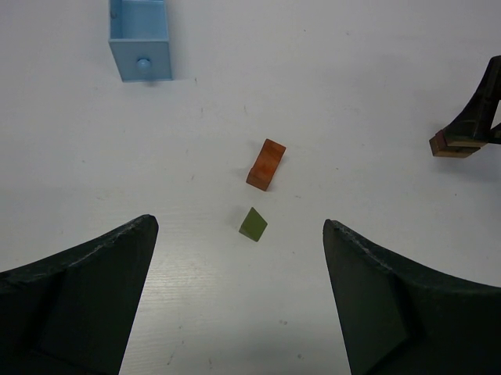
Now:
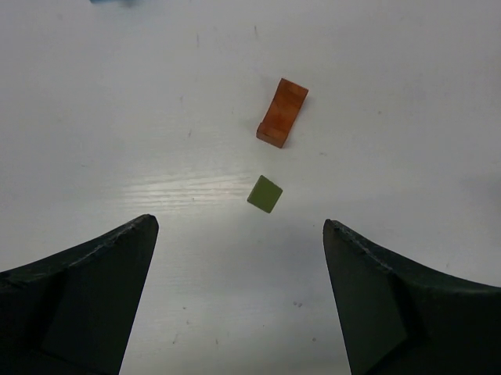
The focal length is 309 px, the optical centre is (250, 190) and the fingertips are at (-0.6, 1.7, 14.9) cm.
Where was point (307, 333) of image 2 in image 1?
[293, 349]
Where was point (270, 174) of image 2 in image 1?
[258, 209]
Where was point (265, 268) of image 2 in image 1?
[254, 289]
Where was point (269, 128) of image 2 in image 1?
[258, 172]
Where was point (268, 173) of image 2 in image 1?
[256, 207]
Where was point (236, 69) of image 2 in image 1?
[230, 134]
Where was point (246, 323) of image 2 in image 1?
[238, 341]
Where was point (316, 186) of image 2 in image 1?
[294, 221]
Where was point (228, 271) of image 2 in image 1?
[221, 292]
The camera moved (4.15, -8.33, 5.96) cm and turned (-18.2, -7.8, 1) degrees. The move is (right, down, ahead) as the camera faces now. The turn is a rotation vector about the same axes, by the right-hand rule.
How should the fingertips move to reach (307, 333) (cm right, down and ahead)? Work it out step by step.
Same point in image 1: (293, 349)
Lens distortion: small
Without the rotation = (293, 349) rotated by (18.2, 7.8, -1) degrees = (332, 241)
Shift in y = 241 - 333 = -92 px
Pixels from centre = 241 - 190 = 51 px
Depth = (focal length × move down - pixels from centre × move ahead) / shift = (309 × (-8.33) - 51 × 5.96) / (-92) = (-2573.97 - 303.96) / (-92) = -2877.93 / (-92) = 31.3 cm
Right of the camera ≈ 5.8 cm
Down from the camera ≈ 14.6 cm
From the fingertips = (right, down, depth) - fingertips = (5.8, 14.6, 31.3) - (-0.6, 1.7, 14.9) = (6.4, 12.9, 16.4) cm
Between the fingers? no
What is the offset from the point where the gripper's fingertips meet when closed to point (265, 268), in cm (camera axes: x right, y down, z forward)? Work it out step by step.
Same point in image 1: (254, 289)
Lens distortion: small
Without the rotation = (254, 289) rotated by (18.2, 7.8, -1) degrees = (296, 188)
Shift in y = 188 - 268 = -80 px
Pixels from centre = 188 - 190 = -2 px
Depth = (focal length × move down - pixels from centre × move ahead) / shift = (309 × (-8.33) - (-2) × 5.96) / (-80) = (-2573.97 - (-11.92)) / (-80) = -2562.05 / (-80) = 32.0 cm
Right of the camera = (x - centre x) × depth / focal length = (265 - 250) × 32.0 / 309 = 1.6 cm
Down from the camera = (y - centre y) × depth / focal length = (268 - 190) × 32.0 / 309 = 8.1 cm
From the fingertips = (right, down, depth) - fingertips = (1.6, 8.1, 32.0) - (-0.6, 1.7, 14.9) = (2.2, 6.4, 17.1) cm
Between the fingers? no
